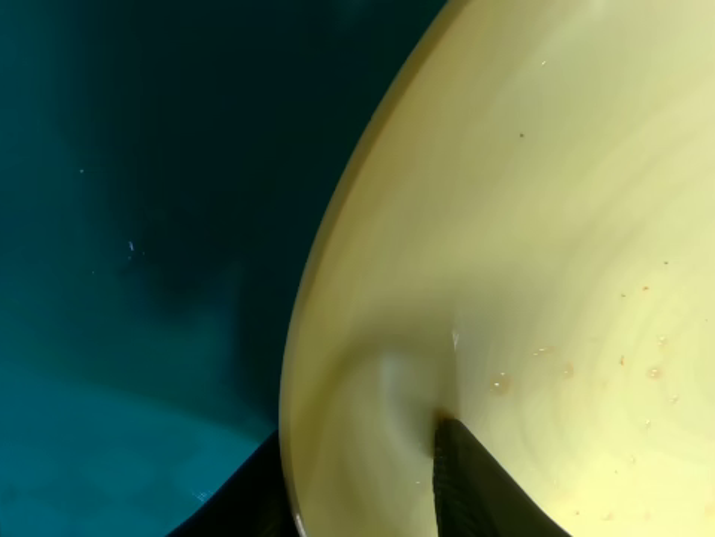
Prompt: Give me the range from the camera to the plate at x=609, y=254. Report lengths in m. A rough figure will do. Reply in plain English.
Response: Relative to the camera, the plate at x=609, y=254 sits at a depth of 0.09 m.

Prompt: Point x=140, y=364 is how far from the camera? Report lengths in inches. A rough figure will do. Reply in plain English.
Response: From the viewpoint of this photo, point x=140, y=364 is 3 in away.

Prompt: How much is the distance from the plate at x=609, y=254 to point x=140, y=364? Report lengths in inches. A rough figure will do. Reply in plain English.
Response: As the crow flies, the plate at x=609, y=254 to point x=140, y=364 is 3 in.

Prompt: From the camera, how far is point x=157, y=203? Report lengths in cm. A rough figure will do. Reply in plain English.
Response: Measured from the camera, point x=157, y=203 is 7 cm away.

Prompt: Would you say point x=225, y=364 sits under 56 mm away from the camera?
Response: No.

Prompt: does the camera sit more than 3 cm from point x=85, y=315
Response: Yes.

